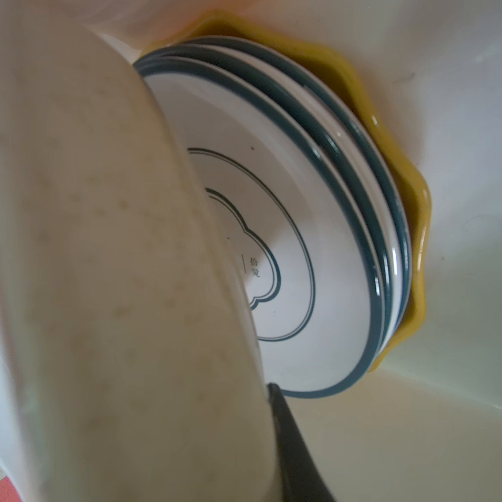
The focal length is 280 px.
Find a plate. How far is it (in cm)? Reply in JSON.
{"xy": [277, 192], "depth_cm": 10.7}
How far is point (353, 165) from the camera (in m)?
0.088
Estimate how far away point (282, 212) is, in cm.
11.1
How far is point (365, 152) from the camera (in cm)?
9.2
